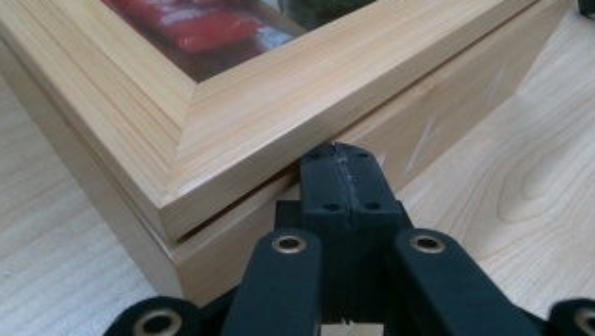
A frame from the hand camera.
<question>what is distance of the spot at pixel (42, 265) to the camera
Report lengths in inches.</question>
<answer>6.2</answer>
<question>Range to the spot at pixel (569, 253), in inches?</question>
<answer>7.3</answer>
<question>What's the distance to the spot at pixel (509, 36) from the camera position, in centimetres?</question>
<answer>16.1</answer>
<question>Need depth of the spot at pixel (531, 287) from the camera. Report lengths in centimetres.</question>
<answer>17.2</answer>
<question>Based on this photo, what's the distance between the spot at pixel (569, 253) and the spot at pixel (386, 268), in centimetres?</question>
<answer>15.0</answer>
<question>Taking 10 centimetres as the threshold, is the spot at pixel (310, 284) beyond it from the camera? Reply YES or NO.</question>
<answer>NO</answer>
